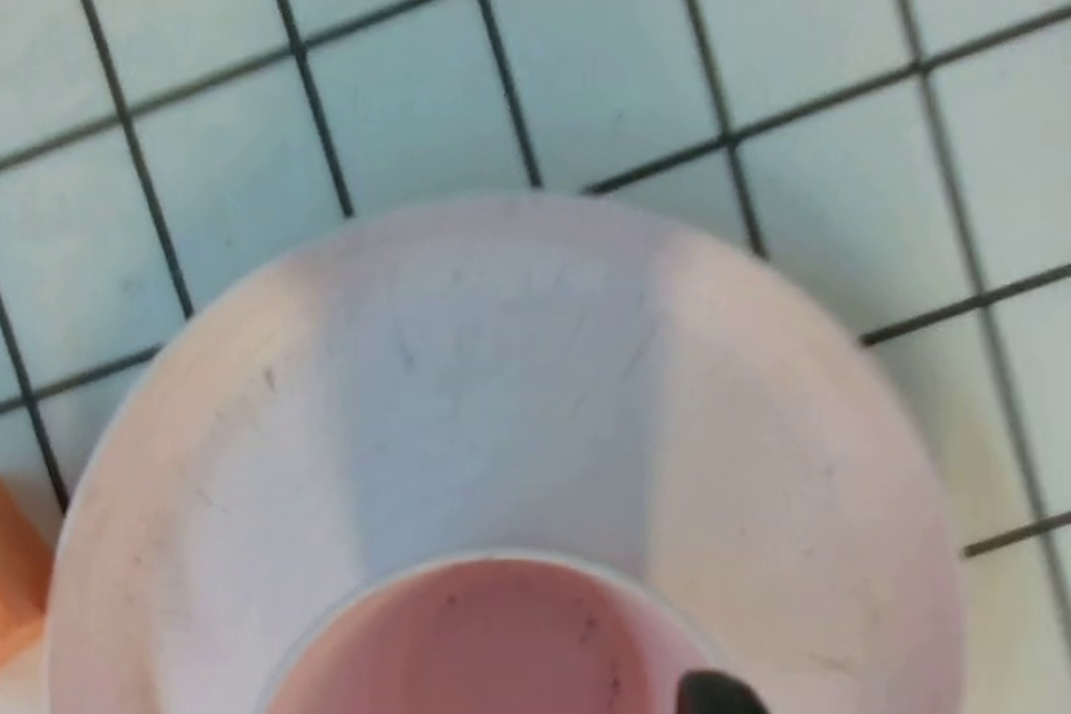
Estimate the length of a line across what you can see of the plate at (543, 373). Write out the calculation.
Real span: about 21.0 cm
Opposite edges: (63, 537), (951, 537)
Apparent span = 951 - 63 = 888 px
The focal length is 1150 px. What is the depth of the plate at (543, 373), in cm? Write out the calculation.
Depth = focal length * real span / apparent span = 1150 * 21.0 / 888 = 27.2 cm
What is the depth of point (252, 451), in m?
0.29
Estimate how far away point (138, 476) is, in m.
0.28
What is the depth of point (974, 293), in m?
0.28
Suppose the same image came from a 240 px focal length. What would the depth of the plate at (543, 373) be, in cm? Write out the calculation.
Depth = focal length * real span / apparent span = 240 * 21.0 / 888 = 5.7 cm
